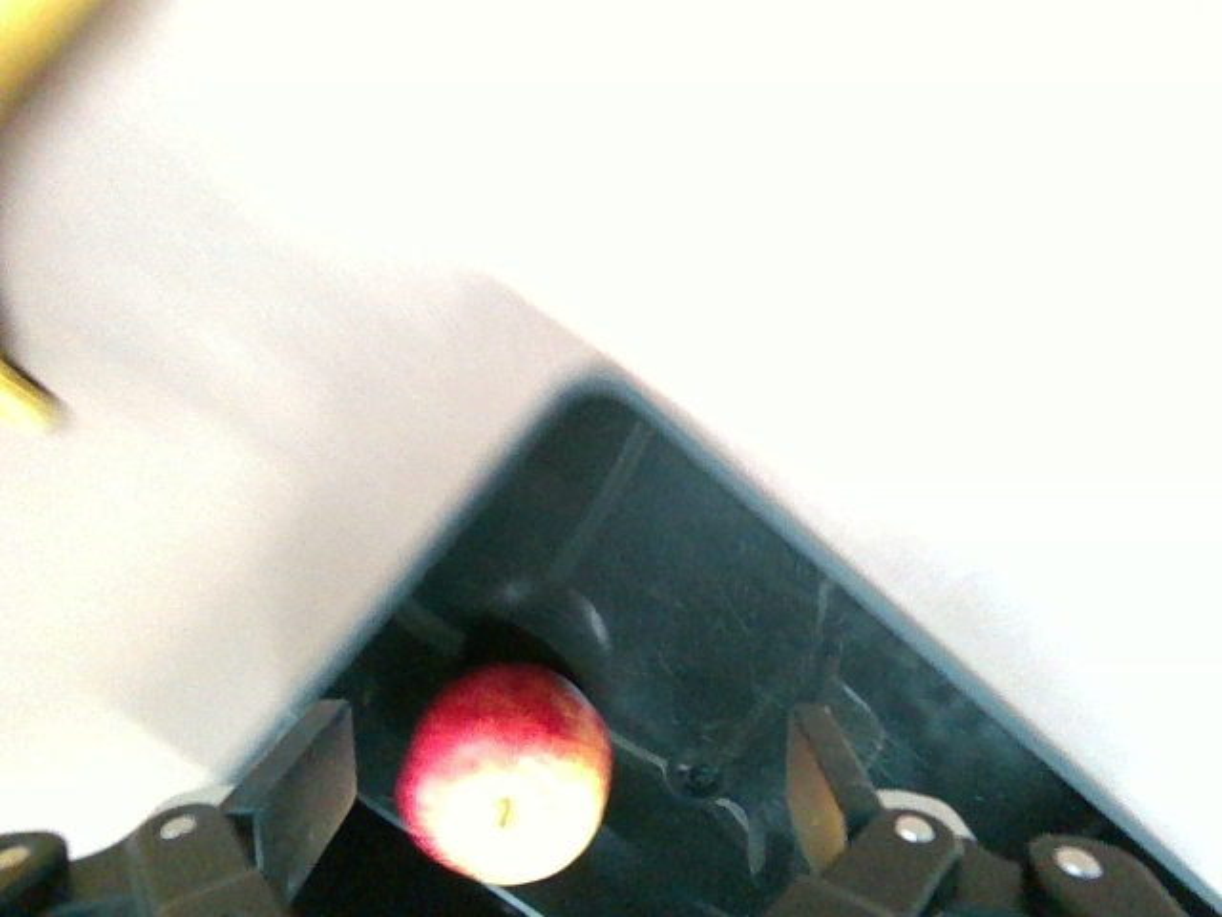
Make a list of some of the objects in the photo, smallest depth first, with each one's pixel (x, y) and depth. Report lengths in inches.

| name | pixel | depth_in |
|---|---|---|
| red apple | [505, 776] | 9.7 |
| black plastic bin | [695, 616] | 11.7 |

